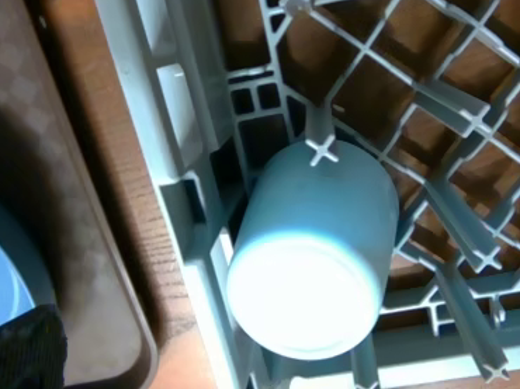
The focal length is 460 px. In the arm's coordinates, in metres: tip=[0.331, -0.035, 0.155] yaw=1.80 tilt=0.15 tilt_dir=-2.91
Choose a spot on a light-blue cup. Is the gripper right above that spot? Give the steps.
Light-blue cup: pixel (314, 250)
Going straight down, the gripper lands at: (305, 231)
Error right in the picture ~ 0.003 m
Error up in the picture ~ -0.006 m
Picture right, in the arm's axes = (cos(yaw), sin(yaw)) = (cos(1.80), sin(1.80)) = (-0.227, 0.974)
Picture up, in the arm's axes = (-sin(yaw), cos(yaw)) = (-0.974, -0.227)
Move = error right * picture right + error up * picture up = 0.003 * (-0.227, 0.974) + (-0.006) * (-0.974, -0.227) = (0.005, 0.004) m
Target = tip + move = (0.331, -0.035) + (0.005, 0.004) = (0.336, -0.031) m
Distance to move = sqrt(0.005**2 + 0.004**2) = 0.006 m
Lined up (within 0.02 m)? 0.006 < 0.02, so yes
